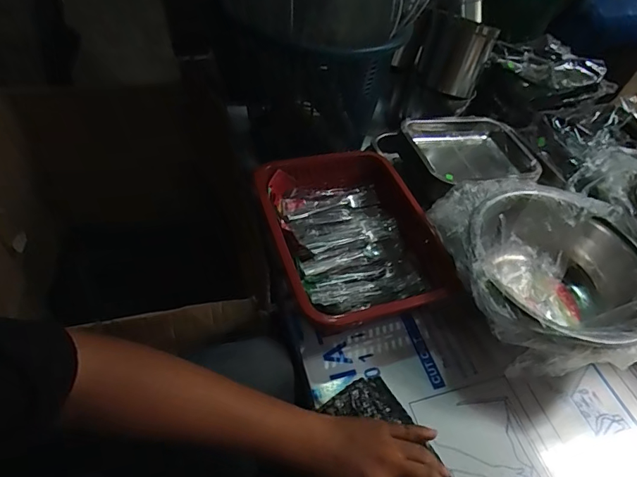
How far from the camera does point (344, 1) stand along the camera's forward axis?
69.4cm

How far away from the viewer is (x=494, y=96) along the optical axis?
3.526 ft

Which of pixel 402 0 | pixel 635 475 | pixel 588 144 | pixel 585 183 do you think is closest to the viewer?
pixel 635 475

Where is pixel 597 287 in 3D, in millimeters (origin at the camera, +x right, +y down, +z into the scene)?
(420, 74, 645)

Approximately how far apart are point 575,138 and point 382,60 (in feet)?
1.608

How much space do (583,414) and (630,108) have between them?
0.682 metres

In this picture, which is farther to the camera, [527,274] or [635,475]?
[527,274]

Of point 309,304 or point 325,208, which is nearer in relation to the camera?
point 309,304

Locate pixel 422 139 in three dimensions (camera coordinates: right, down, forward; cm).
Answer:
(20.7, -19.6, 87.7)

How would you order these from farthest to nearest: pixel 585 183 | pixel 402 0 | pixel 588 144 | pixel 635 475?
pixel 588 144
pixel 585 183
pixel 402 0
pixel 635 475

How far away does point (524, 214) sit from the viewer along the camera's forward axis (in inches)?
27.89

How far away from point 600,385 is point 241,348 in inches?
20.81

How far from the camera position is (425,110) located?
107.1 cm

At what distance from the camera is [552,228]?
2.300ft

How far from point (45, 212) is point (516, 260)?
1.049 meters

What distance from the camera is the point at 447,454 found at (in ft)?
1.848

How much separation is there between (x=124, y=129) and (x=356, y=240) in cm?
62.0

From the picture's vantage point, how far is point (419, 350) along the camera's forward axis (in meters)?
0.663

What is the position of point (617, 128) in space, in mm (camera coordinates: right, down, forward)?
(639, -236, 913)

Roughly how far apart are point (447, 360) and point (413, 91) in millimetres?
646

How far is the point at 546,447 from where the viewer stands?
0.581m

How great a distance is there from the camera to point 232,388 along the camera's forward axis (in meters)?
0.427

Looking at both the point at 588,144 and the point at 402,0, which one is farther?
the point at 588,144
